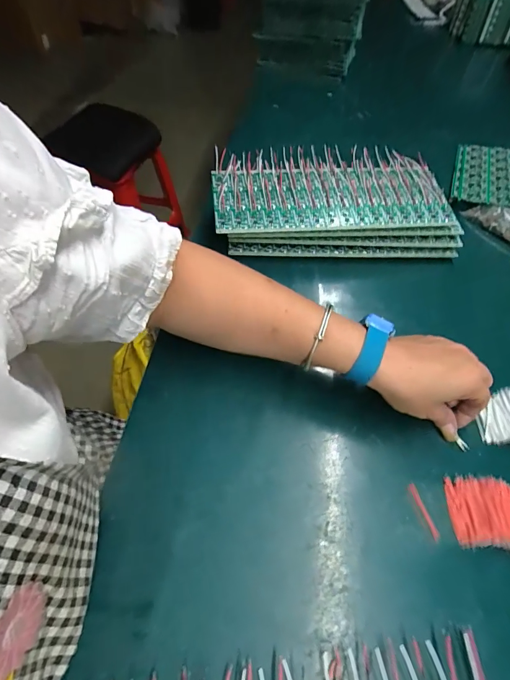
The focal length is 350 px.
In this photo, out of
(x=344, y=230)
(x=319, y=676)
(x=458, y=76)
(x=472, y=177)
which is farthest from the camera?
(x=458, y=76)

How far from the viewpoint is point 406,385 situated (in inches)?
11.28

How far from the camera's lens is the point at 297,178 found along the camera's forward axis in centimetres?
47.7

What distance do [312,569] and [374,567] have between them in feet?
0.162

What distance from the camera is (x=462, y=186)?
1.860ft

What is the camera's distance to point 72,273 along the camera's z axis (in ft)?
0.622

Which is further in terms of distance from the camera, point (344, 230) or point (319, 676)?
point (344, 230)

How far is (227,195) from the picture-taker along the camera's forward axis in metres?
0.448

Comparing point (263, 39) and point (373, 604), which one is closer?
point (373, 604)

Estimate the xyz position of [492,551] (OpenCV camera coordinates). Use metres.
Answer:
(0.193, 0.172, 0.283)

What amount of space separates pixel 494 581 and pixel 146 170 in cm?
143.4

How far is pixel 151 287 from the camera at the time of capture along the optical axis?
28.1 cm

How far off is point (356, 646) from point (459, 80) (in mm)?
1561

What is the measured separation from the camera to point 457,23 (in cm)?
107.6

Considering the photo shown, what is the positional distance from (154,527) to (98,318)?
175 mm

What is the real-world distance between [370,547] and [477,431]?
158 millimetres

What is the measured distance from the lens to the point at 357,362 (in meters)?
0.293

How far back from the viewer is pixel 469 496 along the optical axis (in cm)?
30.0

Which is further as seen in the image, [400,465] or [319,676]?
[400,465]

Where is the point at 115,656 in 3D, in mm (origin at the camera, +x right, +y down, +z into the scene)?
(-95, 215, 243)

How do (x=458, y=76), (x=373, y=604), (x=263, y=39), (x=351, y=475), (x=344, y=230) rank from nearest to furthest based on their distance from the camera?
1. (x=373, y=604)
2. (x=351, y=475)
3. (x=344, y=230)
4. (x=263, y=39)
5. (x=458, y=76)

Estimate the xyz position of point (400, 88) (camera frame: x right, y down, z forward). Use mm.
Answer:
(525, -908, 1247)

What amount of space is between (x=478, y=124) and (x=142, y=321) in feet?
4.802
